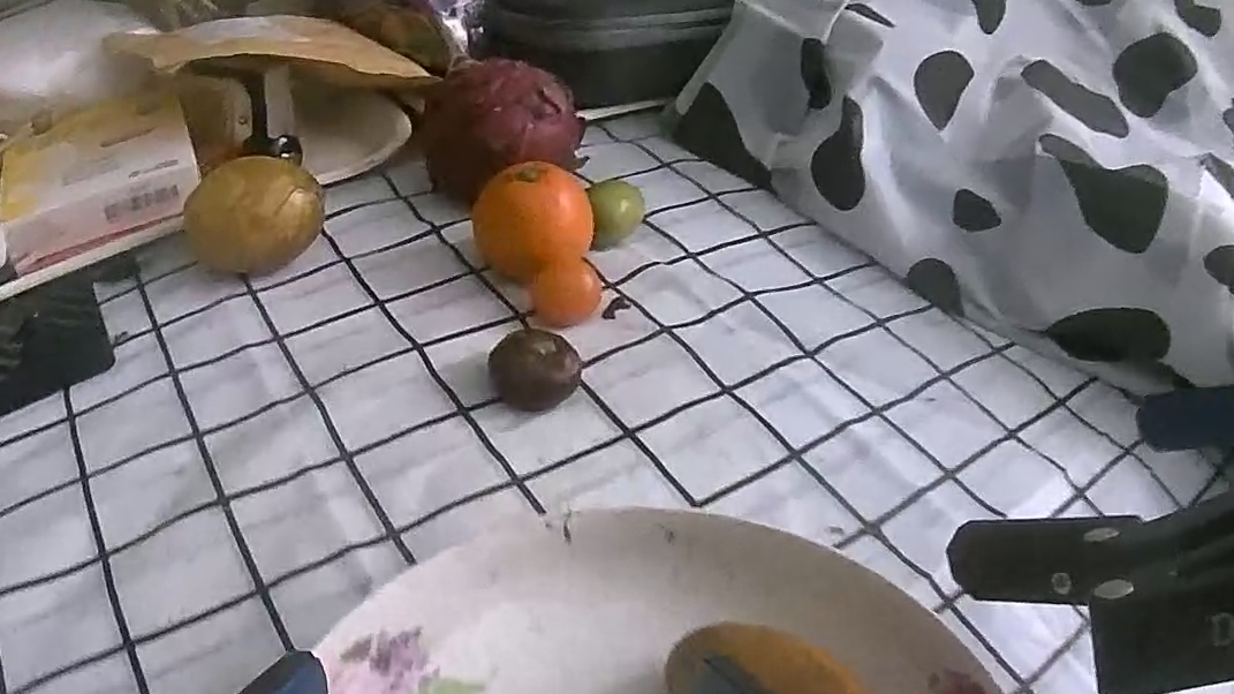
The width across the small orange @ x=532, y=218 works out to 5.1 cm.
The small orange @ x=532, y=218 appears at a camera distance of 34.0 cm.
